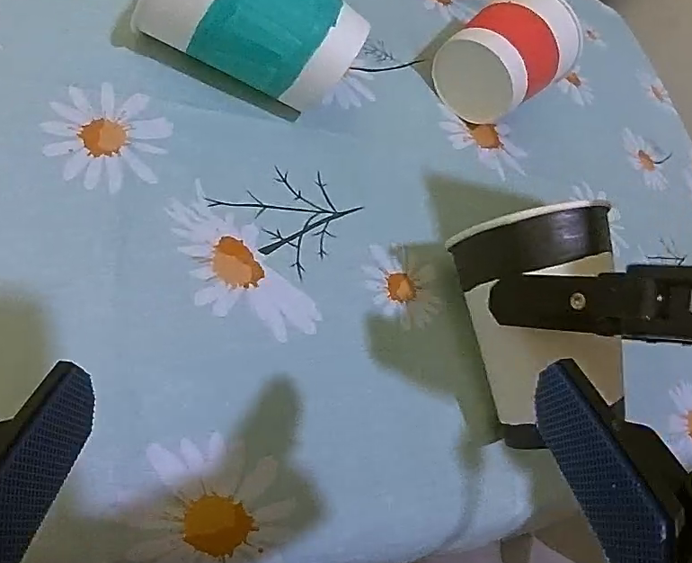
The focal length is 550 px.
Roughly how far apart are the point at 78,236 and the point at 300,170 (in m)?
0.103

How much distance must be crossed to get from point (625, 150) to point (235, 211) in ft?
1.120

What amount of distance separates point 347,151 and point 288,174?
0.038 m

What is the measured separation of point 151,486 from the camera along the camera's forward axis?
0.164 meters

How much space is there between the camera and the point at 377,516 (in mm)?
196

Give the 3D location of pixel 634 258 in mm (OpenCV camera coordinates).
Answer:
(200, -11, 348)

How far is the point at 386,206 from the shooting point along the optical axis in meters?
0.260

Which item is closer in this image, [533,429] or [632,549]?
[632,549]

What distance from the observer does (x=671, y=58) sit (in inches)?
31.02

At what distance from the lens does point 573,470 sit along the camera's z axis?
98 mm

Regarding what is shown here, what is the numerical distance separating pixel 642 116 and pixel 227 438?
472 mm

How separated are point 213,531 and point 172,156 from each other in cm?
14.6

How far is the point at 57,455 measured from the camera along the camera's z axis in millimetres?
94

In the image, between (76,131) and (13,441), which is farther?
(76,131)

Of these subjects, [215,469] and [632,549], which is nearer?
[632,549]

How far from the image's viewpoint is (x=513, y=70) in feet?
0.901

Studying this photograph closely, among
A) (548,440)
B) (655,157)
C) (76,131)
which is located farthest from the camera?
(655,157)

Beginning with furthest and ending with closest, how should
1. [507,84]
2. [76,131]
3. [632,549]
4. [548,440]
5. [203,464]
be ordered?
1. [507,84]
2. [76,131]
3. [203,464]
4. [548,440]
5. [632,549]

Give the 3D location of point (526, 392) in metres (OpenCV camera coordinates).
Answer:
(0.071, 0.045, 0.210)

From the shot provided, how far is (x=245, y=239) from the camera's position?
218mm

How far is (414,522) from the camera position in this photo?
0.202m

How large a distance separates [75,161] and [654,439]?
0.208m

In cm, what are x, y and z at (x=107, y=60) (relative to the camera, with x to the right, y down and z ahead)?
(-10.7, -9.7, 21.9)
